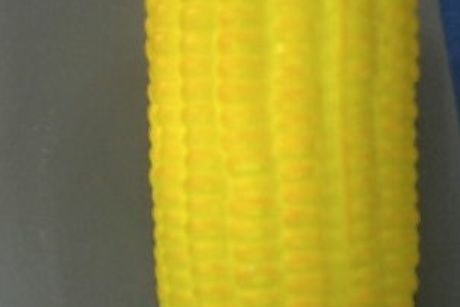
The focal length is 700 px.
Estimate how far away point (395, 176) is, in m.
0.127
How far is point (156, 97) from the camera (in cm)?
13.1
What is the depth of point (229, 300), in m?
0.125
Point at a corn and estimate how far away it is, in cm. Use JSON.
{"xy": [283, 50], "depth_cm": 11.9}
